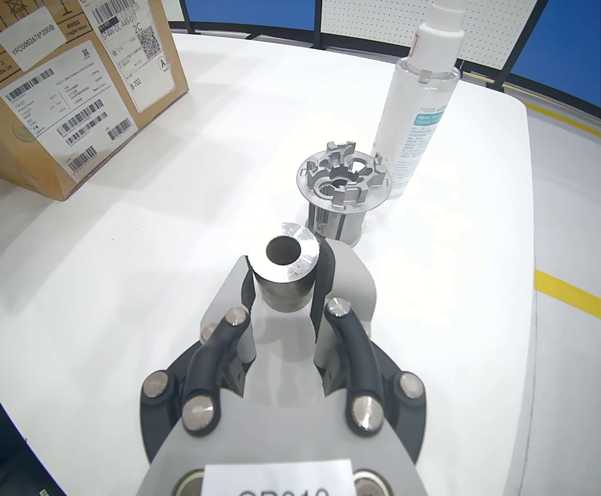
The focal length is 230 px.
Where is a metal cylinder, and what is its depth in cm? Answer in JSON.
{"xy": [284, 253], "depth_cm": 12.2}
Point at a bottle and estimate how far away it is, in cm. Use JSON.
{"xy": [424, 78], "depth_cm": 12.1}
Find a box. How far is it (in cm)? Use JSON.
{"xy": [88, 71], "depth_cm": 19.1}
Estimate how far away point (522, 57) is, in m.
1.403
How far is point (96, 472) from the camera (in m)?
0.109
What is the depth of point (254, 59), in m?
0.359
